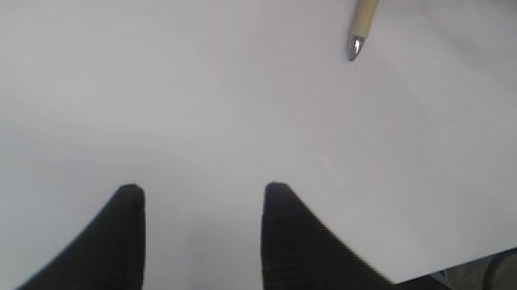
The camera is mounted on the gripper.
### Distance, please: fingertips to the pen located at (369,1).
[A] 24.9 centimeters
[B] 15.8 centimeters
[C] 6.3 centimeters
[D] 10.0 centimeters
A

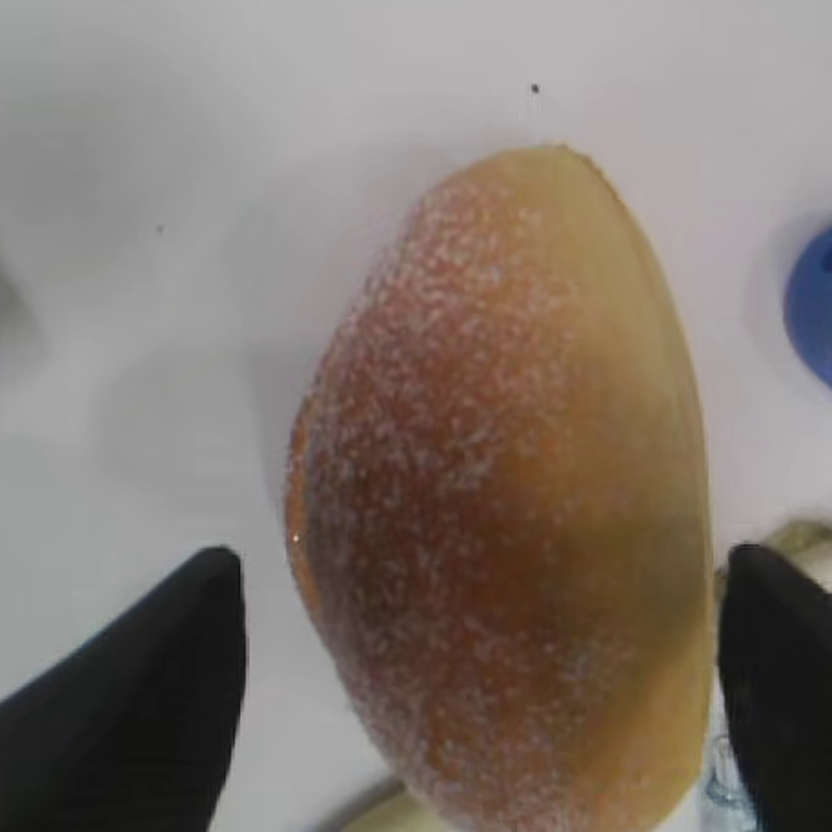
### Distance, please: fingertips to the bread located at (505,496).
2.4 centimeters.

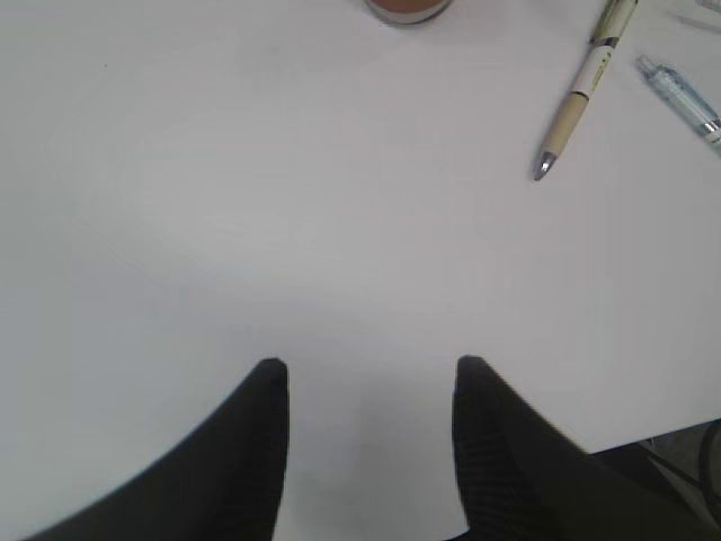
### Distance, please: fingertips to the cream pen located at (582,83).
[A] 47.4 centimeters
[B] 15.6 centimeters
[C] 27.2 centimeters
C

